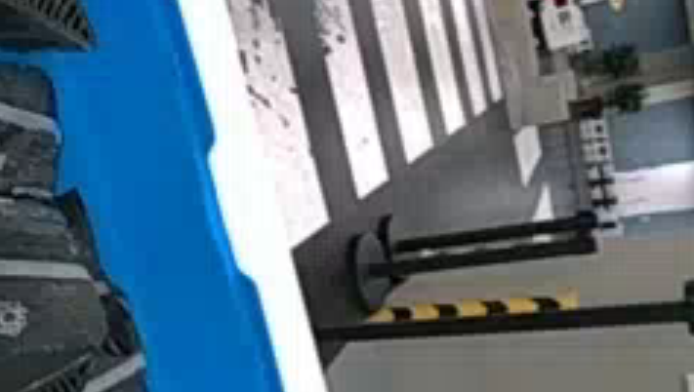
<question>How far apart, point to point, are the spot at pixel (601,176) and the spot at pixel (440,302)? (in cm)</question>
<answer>Approximately 1062.0 cm.</answer>
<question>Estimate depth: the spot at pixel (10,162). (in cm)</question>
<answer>Approximately 28.1 cm.</answer>
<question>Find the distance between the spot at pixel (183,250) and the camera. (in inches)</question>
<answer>14.6 in.</answer>
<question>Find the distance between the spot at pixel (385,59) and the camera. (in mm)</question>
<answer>3248 mm from the camera.</answer>
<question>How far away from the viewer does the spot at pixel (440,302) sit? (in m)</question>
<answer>It's roughly 2.572 m from the lens.</answer>
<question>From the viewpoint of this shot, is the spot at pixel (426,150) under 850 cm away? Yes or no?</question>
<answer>Yes</answer>
